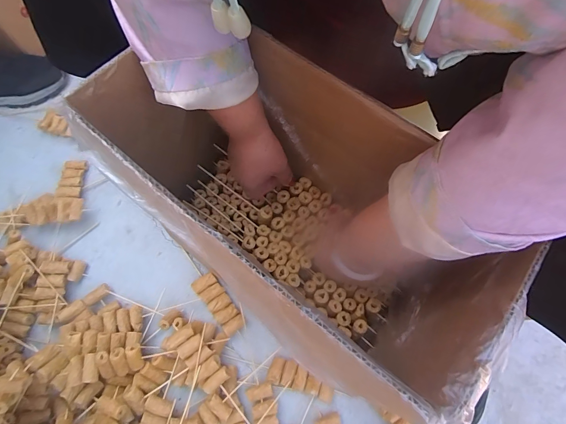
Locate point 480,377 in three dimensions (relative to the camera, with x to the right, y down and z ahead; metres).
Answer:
(0.128, 0.107, 0.211)

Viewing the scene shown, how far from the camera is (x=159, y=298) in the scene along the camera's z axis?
0.54 meters

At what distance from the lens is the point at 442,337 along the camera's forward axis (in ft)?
0.94

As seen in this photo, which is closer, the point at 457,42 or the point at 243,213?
the point at 457,42

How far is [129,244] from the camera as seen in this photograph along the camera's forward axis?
0.60 m

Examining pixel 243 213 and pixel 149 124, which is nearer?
pixel 149 124

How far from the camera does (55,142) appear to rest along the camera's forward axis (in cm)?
67.4

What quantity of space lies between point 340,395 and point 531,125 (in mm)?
486

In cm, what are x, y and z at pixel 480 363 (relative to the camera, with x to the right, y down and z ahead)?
(13.0, 10.0, 21.4)

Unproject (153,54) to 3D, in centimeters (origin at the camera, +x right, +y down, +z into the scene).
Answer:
(-11.5, -14.0, 29.7)

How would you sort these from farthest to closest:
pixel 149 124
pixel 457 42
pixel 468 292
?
1. pixel 149 124
2. pixel 468 292
3. pixel 457 42

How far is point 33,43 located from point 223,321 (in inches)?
26.71

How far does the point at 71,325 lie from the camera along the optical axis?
1.665 ft

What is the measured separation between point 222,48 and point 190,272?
0.39 metres

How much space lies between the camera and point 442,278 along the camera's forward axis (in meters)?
0.36

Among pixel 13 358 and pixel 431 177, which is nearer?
pixel 431 177

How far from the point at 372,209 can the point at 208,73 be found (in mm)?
197

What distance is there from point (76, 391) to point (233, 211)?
33.5 cm

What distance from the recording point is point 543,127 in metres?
0.16

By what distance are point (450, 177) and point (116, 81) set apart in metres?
0.31

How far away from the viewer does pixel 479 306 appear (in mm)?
263

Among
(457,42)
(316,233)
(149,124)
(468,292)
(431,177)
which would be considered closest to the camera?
(457,42)

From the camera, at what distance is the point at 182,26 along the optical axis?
0.878 ft
